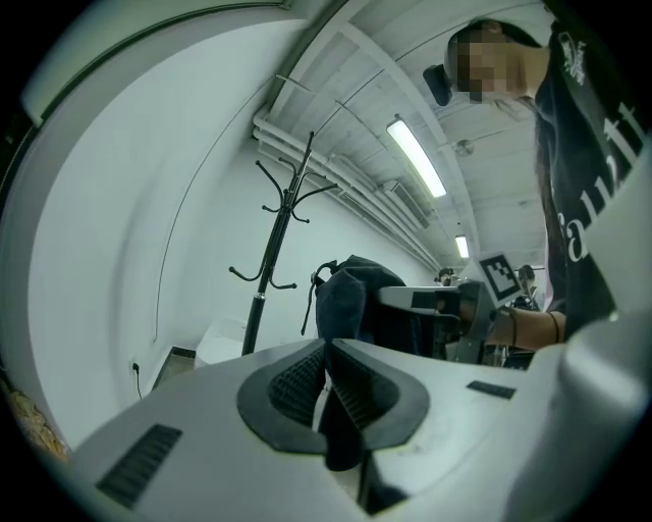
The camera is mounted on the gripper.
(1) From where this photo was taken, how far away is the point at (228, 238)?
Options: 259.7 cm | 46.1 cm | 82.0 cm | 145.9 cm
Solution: 145.9 cm
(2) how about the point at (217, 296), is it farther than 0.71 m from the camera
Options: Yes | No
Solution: Yes
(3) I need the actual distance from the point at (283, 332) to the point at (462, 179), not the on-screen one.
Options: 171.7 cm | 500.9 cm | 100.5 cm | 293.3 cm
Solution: 293.3 cm
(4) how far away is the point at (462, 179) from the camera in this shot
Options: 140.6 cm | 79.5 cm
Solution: 140.6 cm
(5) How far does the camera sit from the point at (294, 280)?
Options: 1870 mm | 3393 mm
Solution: 1870 mm
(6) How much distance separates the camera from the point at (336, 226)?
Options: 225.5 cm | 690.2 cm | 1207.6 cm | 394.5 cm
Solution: 225.5 cm
